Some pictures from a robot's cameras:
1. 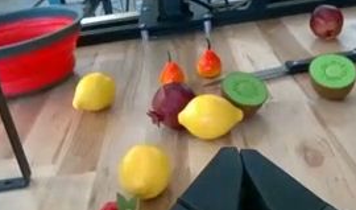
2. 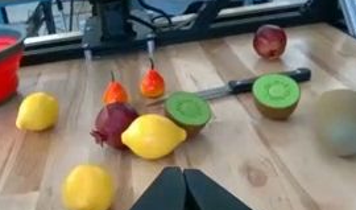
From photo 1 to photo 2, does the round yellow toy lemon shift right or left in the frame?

left

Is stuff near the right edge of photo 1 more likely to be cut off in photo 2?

no

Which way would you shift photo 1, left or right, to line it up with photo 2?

left

